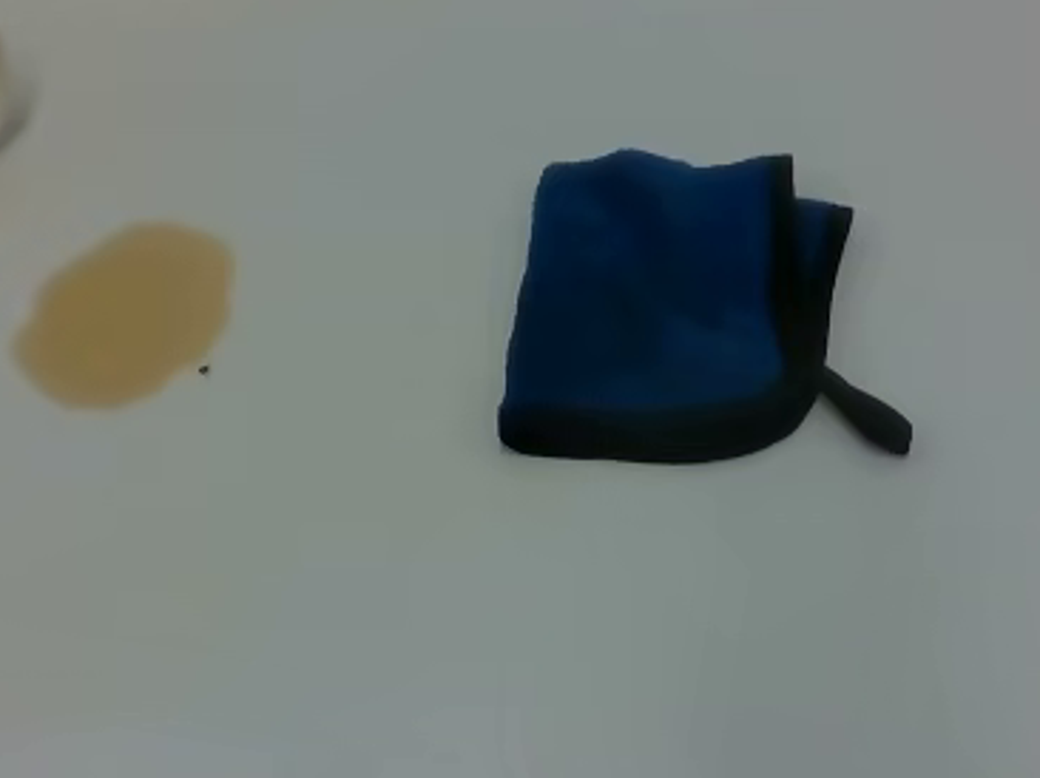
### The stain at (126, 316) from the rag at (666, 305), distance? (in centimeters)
19 cm.

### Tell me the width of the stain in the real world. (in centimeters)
9 cm.

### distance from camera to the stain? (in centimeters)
62 cm.

